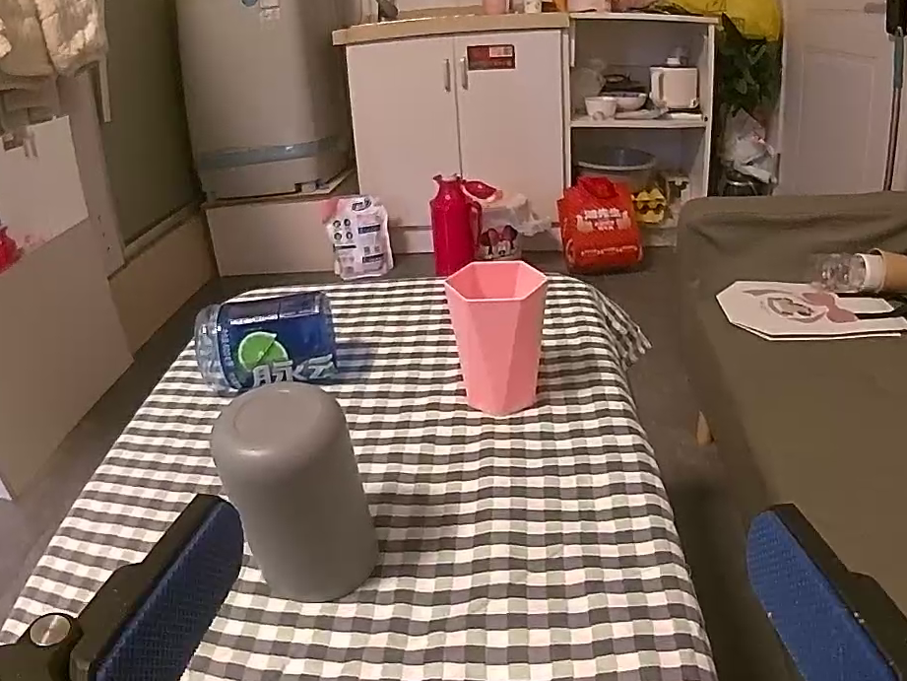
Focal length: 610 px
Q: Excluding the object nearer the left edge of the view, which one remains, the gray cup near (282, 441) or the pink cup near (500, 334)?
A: the pink cup
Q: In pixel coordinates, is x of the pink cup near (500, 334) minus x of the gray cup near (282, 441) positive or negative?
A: positive
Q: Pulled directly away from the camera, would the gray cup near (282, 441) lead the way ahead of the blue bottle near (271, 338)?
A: no
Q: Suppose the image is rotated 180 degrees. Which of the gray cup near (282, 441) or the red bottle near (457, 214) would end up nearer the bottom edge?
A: the red bottle
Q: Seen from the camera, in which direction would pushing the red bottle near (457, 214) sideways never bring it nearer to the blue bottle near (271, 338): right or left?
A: right
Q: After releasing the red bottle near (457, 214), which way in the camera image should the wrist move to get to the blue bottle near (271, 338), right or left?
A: left
